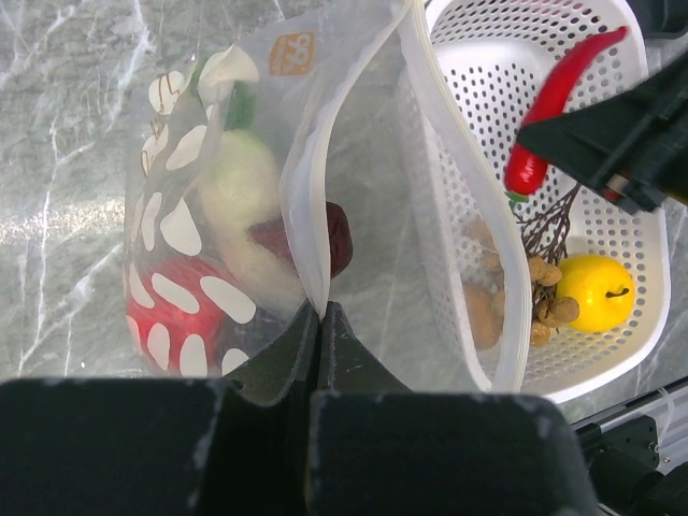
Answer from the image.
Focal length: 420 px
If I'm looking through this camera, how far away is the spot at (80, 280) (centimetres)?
about 32 centimetres
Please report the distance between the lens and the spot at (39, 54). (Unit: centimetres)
about 30 centimetres
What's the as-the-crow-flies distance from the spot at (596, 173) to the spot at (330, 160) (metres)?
about 0.21 metres
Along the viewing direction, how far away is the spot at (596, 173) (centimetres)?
about 27 centimetres
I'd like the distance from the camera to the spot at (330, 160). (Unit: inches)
about 15 inches
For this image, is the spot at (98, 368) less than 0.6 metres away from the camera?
yes
